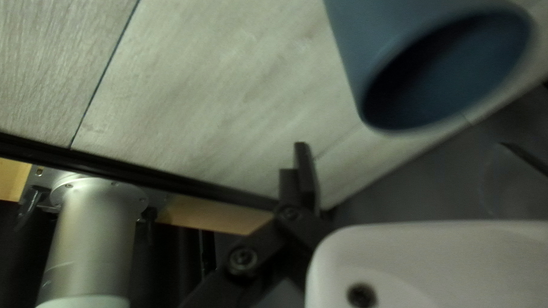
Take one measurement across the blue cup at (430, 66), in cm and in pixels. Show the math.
Real span ≈ 9.0 cm
Edge pixels: (344, 66), (519, 66)
Span in pixels = 519 - 344 = 175 px
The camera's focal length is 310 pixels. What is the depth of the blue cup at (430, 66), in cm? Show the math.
Distance = focal length · real span / span in pixels = 310 · 9.0 / 175 = 15.9 cm
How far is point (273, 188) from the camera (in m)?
0.525
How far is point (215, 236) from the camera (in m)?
0.892
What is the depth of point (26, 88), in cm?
29.1
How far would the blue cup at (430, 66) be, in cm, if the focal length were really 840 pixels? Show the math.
Distance = focal length · real span / span in pixels = 840 · 9.0 / 175 = 43.2 cm
